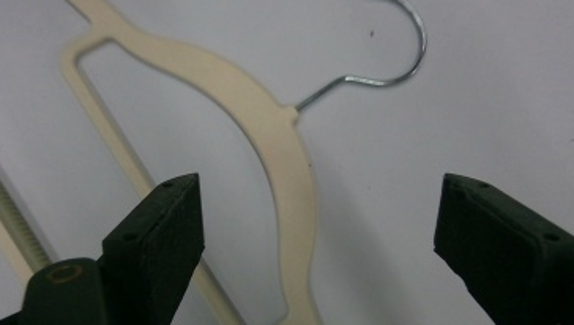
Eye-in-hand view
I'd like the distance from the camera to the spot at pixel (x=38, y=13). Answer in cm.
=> About 15.2 cm.
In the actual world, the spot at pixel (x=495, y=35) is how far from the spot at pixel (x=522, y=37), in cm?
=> About 1.4 cm.
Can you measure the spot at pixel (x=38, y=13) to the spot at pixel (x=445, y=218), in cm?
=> About 18.2 cm.
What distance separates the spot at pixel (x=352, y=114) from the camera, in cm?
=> About 15.8 cm.
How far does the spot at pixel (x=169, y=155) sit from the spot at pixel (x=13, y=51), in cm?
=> About 8.0 cm.
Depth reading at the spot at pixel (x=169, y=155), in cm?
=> About 14.8 cm.
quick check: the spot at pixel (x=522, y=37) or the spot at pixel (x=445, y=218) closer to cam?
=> The spot at pixel (x=445, y=218).
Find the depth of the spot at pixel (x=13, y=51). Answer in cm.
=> About 14.8 cm.
